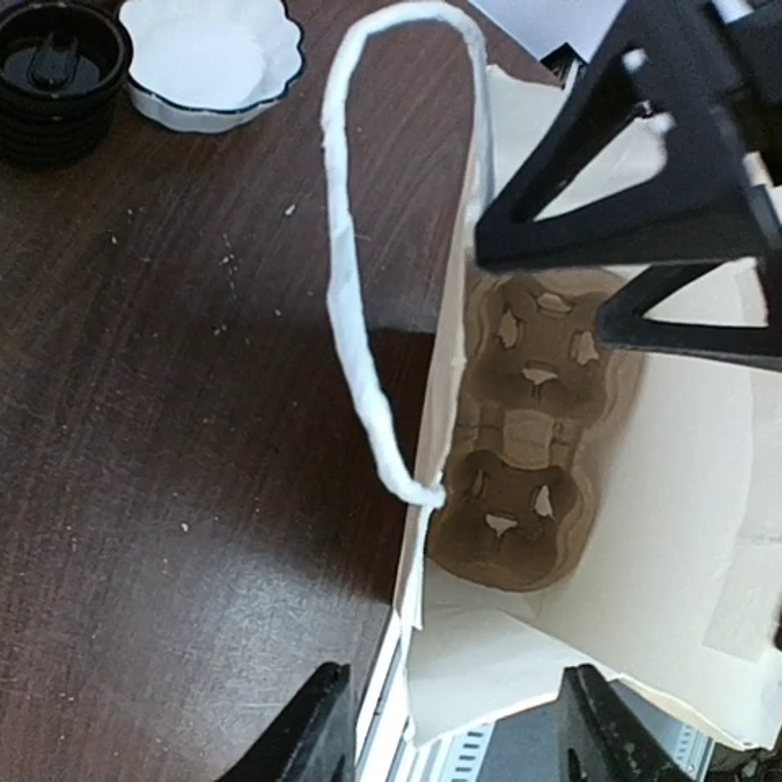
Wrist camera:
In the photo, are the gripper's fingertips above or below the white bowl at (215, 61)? Below.
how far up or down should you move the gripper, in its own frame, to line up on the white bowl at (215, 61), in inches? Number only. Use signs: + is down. -7.3
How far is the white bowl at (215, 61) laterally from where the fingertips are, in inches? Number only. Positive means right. -7.0
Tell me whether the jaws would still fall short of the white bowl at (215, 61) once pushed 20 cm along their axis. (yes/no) Yes.
